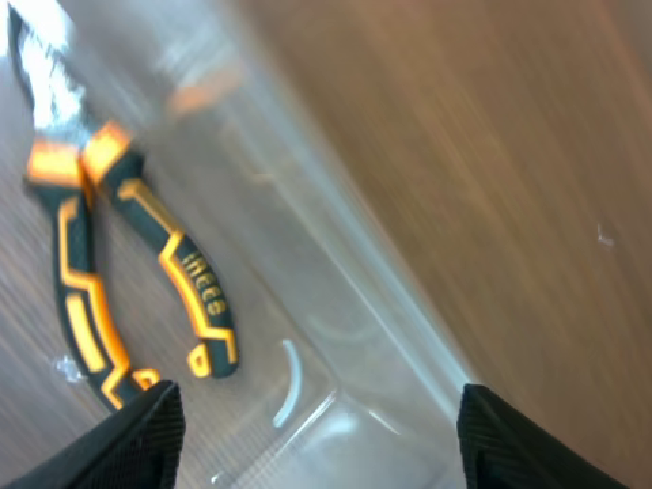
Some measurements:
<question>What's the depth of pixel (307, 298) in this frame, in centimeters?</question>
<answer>about 20.5 centimeters</answer>
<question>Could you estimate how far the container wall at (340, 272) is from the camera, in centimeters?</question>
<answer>about 21.2 centimeters</answer>
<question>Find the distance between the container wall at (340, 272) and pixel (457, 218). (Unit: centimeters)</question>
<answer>about 7.5 centimeters</answer>
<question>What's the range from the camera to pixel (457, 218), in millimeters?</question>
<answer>about 239 millimeters</answer>
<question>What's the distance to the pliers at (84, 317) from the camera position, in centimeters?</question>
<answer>about 15.4 centimeters</answer>
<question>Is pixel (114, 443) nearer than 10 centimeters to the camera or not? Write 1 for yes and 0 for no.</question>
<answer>1</answer>
